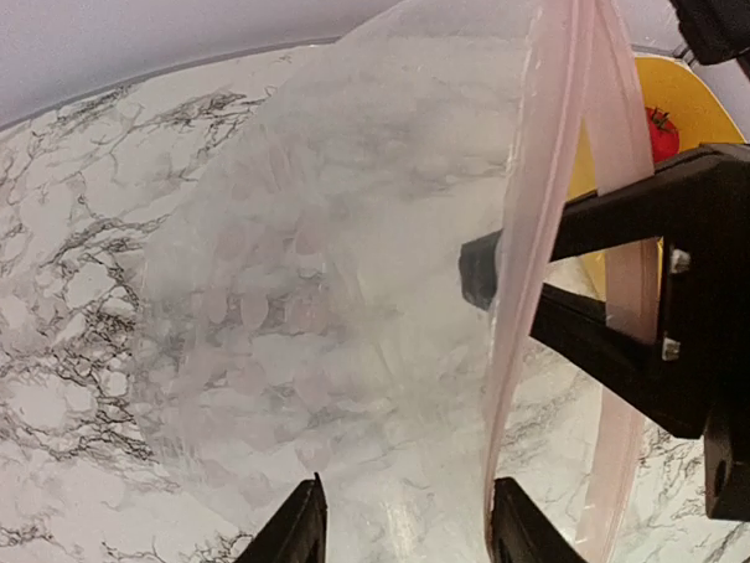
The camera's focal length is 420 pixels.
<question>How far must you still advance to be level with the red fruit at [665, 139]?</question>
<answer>The approach-axis offset between the TCP and the red fruit at [665, 139] is 327 millimeters.</answer>
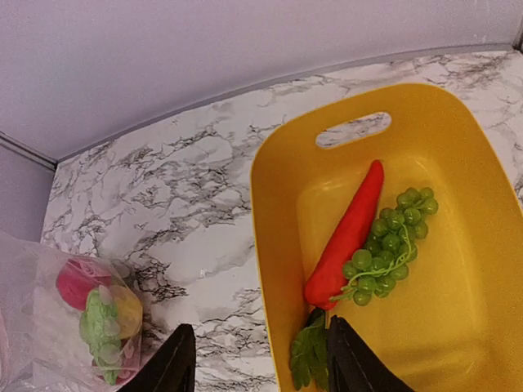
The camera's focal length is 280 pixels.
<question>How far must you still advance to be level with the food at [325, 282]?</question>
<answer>The approach-axis offset between the TCP and the food at [325, 282] is 134 millimeters.</answer>
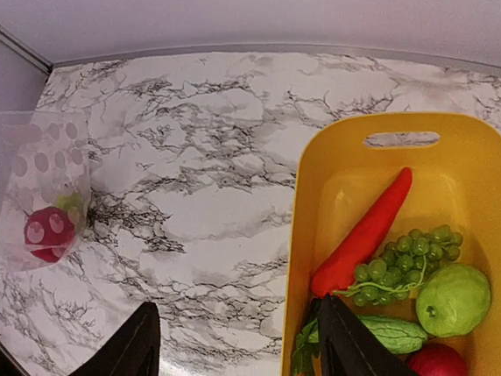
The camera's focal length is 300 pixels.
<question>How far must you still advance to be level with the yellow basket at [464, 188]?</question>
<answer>The approach-axis offset between the TCP and the yellow basket at [464, 188] is 173 millimeters.</answer>
